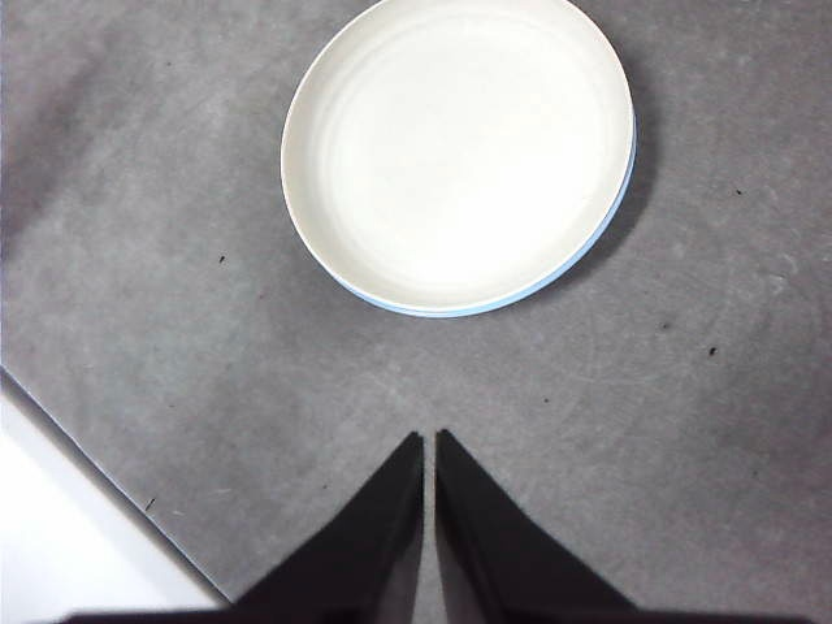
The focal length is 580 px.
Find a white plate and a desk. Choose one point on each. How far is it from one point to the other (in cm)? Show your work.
White plate: at (458, 148), depth ~ 35.8 cm
Desk: at (727, 430), depth ~ 28.1 cm
Offset across the image ~ 19.9 cm
Depth offset = 35.8 - 28.1 = 7.7 cm
Distance = sqrt(offset across the image**2 + depth offset**2) = sqrt(19.9**2 + 7.7**2) = 21.3 cm
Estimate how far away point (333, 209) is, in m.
0.36
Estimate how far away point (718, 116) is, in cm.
32.6
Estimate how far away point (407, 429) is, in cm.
32.7
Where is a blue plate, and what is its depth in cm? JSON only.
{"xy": [605, 217], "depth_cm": 29.7}
